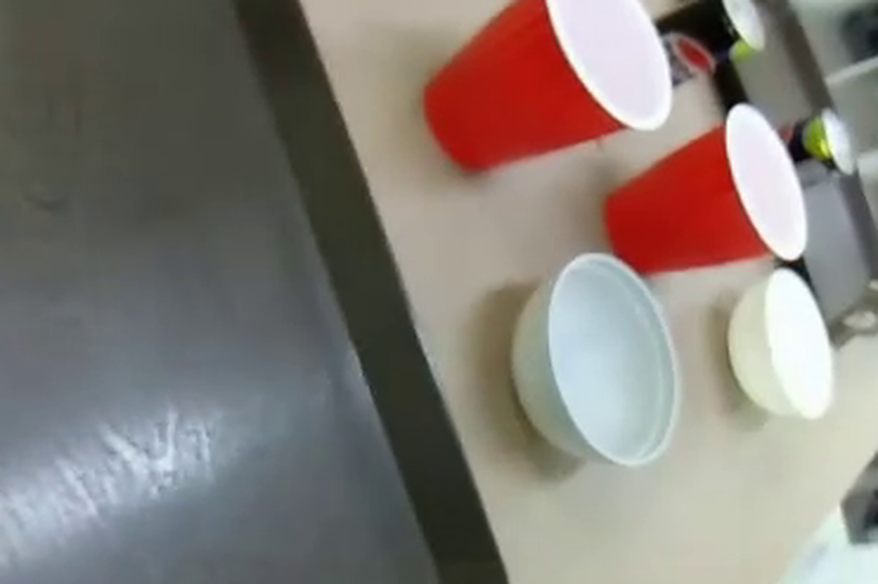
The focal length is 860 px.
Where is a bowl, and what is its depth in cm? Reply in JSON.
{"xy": [595, 360], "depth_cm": 47.9}
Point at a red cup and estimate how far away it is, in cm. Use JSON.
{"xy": [564, 69], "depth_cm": 37.3}
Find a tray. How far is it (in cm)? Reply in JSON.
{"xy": [86, 459], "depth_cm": 29.5}
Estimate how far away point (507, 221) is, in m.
0.480
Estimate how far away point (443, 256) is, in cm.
44.4
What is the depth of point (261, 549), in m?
0.340
